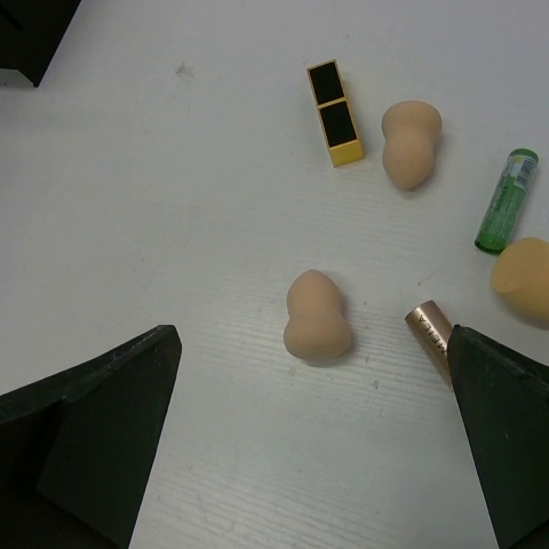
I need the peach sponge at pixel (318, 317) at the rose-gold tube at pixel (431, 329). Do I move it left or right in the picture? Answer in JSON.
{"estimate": "right"}
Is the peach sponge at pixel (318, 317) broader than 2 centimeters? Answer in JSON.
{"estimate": true}
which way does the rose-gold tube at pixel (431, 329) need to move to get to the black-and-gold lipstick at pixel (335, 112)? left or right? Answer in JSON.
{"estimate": "left"}
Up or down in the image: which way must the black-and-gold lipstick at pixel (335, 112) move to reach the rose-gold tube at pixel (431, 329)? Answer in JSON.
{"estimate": "down"}
